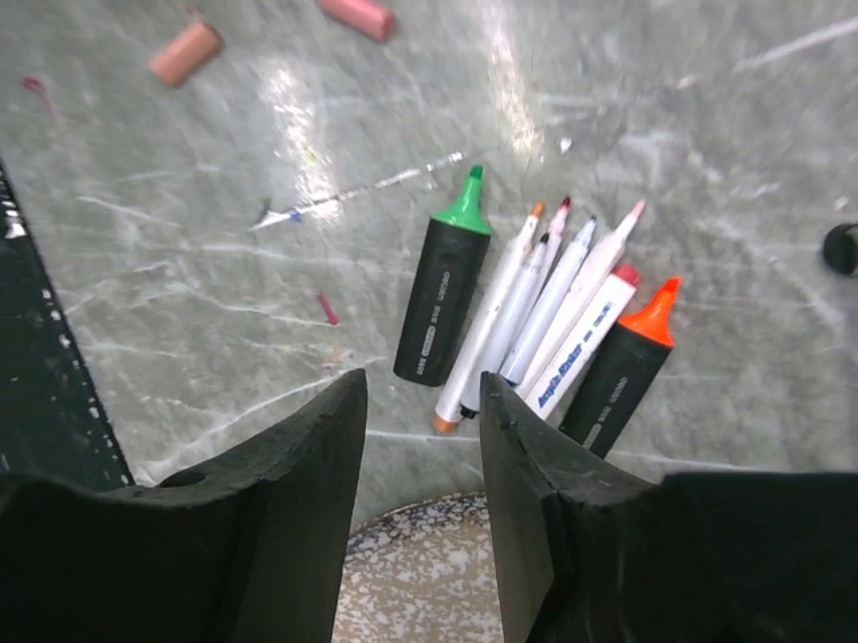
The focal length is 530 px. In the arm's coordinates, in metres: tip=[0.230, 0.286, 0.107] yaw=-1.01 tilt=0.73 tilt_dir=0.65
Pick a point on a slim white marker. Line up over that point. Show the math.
Slim white marker: at (603, 257)
Going straight down, the gripper lands at: (444, 331)
Error right in the image ≈ 0.068 m
Error up in the image ≈ 0.033 m
Image right, in the arm's axes = (cos(yaw), sin(yaw)) = (cos(-1.01), sin(-1.01)) = (0.532, -0.847)
Image up, in the arm's axes = (-sin(yaw), cos(yaw)) = (0.847, 0.532)
Move = error right × image right + error up × image up = 0.068 × (0.532, -0.847) + 0.033 × (0.847, 0.532) = (0.064, -0.040) m
New position = tip + move = (0.230, 0.286) + (0.064, -0.040) = (0.294, 0.246) m
Length of the move = √(0.064² + (-0.040)²) = 0.075 m
Already lined up (within 0.02 m)? 0.075 ≥ 0.02, so no
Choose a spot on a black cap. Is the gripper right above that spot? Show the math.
Black cap: at (838, 244)
Going straight down, the gripper lands at: (444, 331)
Error right in the image ≈ 0.168 m
Error up in the image ≈ 0.038 m
Image right, in the arm's axes = (cos(yaw), sin(yaw)) = (cos(-1.01), sin(-1.01)) = (0.532, -0.847)
Image up, in the arm's axes = (-sin(yaw), cos(yaw)) = (0.847, 0.532)
Move = error right × image right + error up × image up = 0.168 × (0.532, -0.847) + 0.038 × (0.847, 0.532) = (0.122, -0.122) m
New position = tip + move = (0.230, 0.286) + (0.122, -0.122) = (0.352, 0.164) m
Length of the move = √(0.122² + (-0.122)²) = 0.173 m
Lined up (within 0.02 m)? 0.173 ≥ 0.02, so no
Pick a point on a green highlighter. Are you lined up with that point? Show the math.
Green highlighter: at (457, 235)
Going straight down, the gripper lands at: (444, 331)
Error right in the image ≈ 0.005 m
Error up in the image ≈ 0.043 m
Image right, in the arm's axes = (cos(yaw), sin(yaw)) = (cos(-1.01), sin(-1.01)) = (0.532, -0.847)
Image up, in the arm's axes = (-sin(yaw), cos(yaw)) = (0.847, 0.532)
Move = error right × image right + error up × image up = 0.005 × (0.532, -0.847) + 0.043 × (0.847, 0.532) = (0.039, 0.019) m
New position = tip + move = (0.230, 0.286) + (0.039, 0.019) = (0.269, 0.305) m
Length of the move = √(0.039² + 0.019²) = 0.043 m
Lined up (within 0.02 m)? 0.043 ≥ 0.02, so no
